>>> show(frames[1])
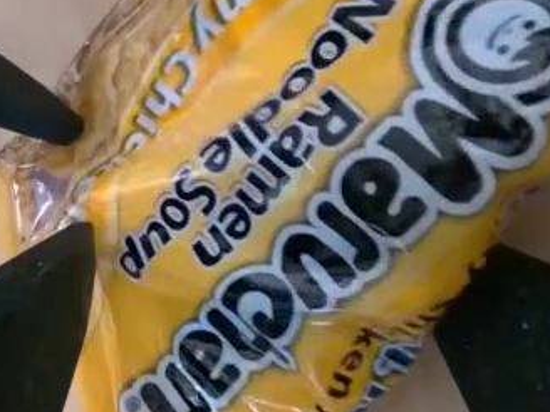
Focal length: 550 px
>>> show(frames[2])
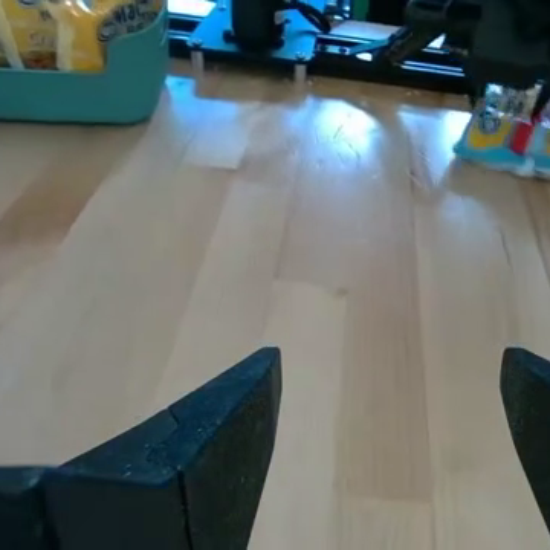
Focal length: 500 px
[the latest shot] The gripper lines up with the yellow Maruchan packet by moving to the left.
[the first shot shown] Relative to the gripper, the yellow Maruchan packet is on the right.
